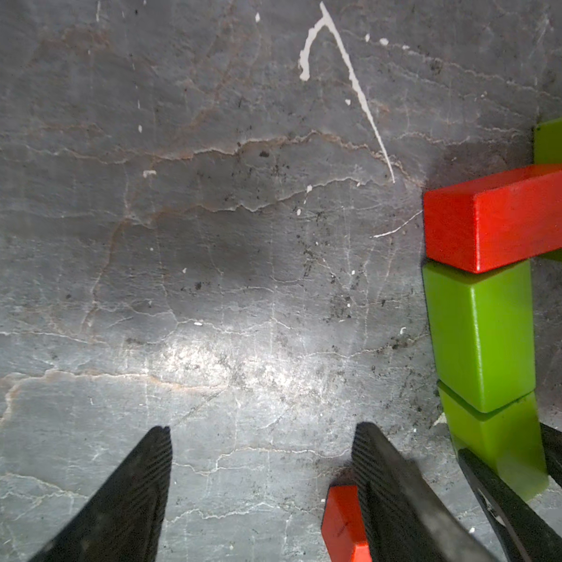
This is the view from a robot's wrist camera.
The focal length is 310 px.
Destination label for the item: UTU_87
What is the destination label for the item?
UTU_87
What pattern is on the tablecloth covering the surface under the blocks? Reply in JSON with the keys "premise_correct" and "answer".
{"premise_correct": false, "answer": "There is no tablecloth; the surface is bare, grey and cracked."}
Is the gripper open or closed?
It is open.
Give the two-axis move, ignoring depth, that centers the gripper on the red block located at [341, 521]. I need it in cm.
3.9 to the right, 8.3 down
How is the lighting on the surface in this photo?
It is well lit, with a bright glare patch toward the lower left of the surface.
How far in front of the tool tip does the red block located at [341, 521] sit along the tool axis, ignoring sideways offset? I need it in cm. Just the number.
2.3
